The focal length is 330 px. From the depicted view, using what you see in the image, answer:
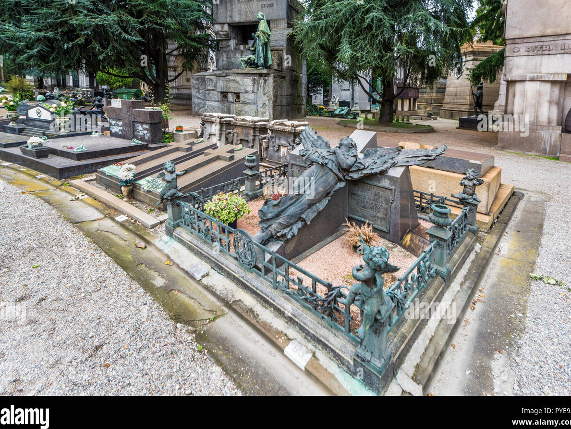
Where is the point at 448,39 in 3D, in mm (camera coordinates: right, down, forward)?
(8855, -9495, 17745)

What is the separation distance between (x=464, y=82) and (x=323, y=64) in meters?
15.5

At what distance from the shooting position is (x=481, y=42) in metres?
21.3

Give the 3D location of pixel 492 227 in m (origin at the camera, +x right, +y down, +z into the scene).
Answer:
(4.27, 0.26, 6.79)

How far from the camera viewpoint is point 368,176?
574cm

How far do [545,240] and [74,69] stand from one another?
92.6ft

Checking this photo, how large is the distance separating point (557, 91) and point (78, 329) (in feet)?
58.4

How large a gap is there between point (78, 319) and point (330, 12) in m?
18.4

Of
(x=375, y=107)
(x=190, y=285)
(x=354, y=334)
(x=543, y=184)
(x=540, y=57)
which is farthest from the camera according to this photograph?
(x=375, y=107)

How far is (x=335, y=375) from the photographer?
3356 millimetres

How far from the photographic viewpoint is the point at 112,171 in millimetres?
9033

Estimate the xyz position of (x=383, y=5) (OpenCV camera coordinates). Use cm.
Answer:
(491, -1045, 1639)

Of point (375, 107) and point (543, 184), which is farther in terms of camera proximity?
point (375, 107)

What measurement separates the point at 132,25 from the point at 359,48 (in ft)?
47.0

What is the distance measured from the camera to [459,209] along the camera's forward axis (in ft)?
22.7

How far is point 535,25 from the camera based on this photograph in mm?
13219

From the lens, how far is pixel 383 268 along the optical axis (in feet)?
9.62

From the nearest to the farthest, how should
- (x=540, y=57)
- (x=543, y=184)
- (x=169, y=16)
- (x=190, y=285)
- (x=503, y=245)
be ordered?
(x=190, y=285), (x=503, y=245), (x=543, y=184), (x=540, y=57), (x=169, y=16)

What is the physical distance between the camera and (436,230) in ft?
15.5

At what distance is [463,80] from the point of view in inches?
1083

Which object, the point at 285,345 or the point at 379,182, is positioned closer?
the point at 285,345

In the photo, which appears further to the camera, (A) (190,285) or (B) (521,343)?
(A) (190,285)

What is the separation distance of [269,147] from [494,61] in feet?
49.9
